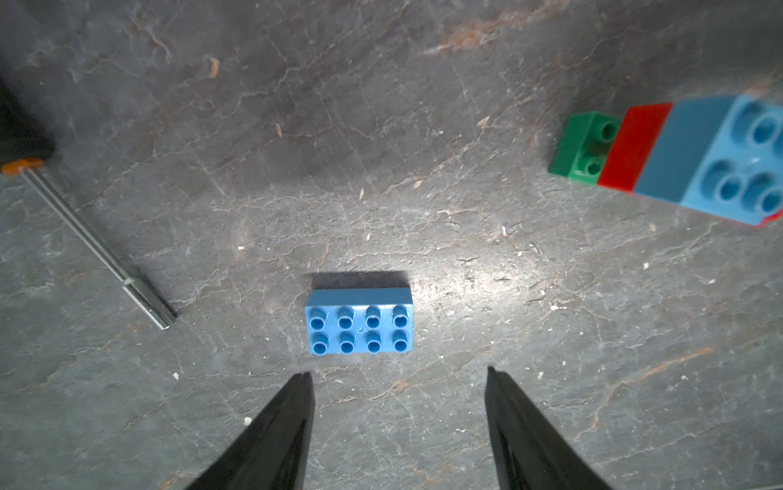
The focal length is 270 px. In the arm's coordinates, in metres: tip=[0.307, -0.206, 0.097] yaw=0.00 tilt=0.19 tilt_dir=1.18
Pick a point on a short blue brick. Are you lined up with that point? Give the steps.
Short blue brick: at (357, 320)
Spot straight below the gripper: (385, 281)
Gap right in the image ≈ -0.018 m
Gap up in the image ≈ -0.015 m
Image right, in the arm's axes = (cos(yaw), sin(yaw)) = (cos(0.00), sin(0.00)) = (1.000, 0.000)
Image up, in the arm's axes = (-sin(yaw), cos(yaw)) = (0.000, 1.000)
Move = gap right · image right + gap up · image up = -0.018 · (1.000, 0.000) + (-0.015) · (0.000, 1.000) = (-0.018, -0.015) m
New position = tip + move = (0.307, -0.206) + (-0.018, -0.015) = (0.289, -0.221) m
Length of the move = √((-0.018)² + (-0.015)²) = 0.023 m
Lined up (within 0.02 m)? 0.023 ≥ 0.02, so no
